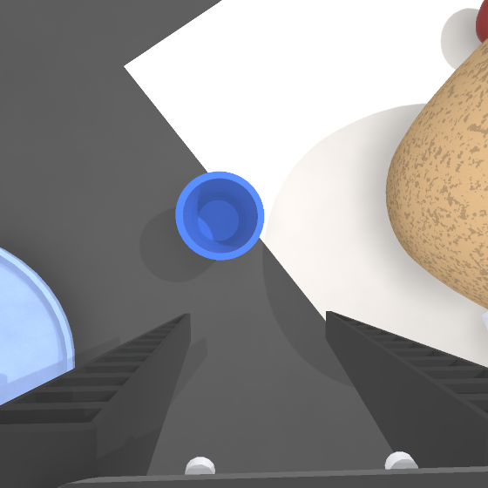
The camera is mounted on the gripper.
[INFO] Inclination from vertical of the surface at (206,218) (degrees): 90
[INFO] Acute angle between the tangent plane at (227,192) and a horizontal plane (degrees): 78
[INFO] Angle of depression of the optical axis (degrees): 81
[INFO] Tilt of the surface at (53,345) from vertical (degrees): 87
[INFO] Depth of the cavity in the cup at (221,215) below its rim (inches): 1.7
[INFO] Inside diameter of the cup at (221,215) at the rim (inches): 2.1
